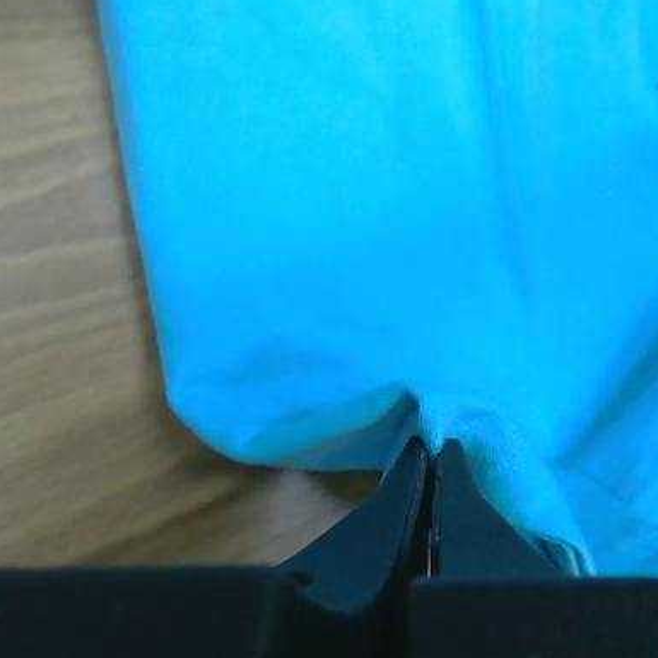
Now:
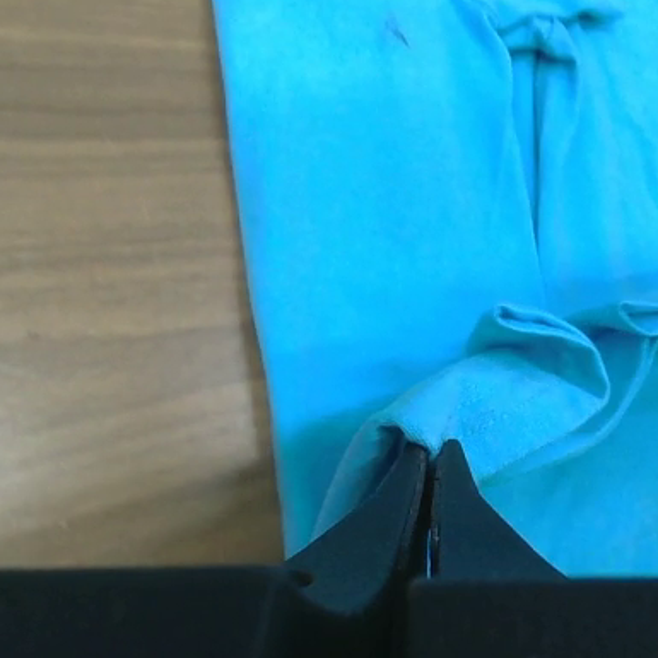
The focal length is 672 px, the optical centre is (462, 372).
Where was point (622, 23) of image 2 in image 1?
out of view
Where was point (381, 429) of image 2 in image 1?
moved
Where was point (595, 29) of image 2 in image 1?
out of view
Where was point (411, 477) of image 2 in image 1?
on the gripper
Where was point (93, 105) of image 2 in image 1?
out of view
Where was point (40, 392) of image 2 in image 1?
out of view
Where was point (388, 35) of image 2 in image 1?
out of view
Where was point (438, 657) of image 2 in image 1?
on the gripper
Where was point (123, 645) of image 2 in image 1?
on the gripper
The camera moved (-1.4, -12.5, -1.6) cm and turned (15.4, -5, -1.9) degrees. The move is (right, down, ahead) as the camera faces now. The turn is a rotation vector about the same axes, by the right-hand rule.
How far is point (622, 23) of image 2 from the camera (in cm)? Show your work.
Same point in image 1: out of view, so can't triangulate
Depth ≈ 28.4 cm
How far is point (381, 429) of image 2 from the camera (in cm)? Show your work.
Same point in image 1: it moved, so can't triangulate
Depth ≈ 15.3 cm
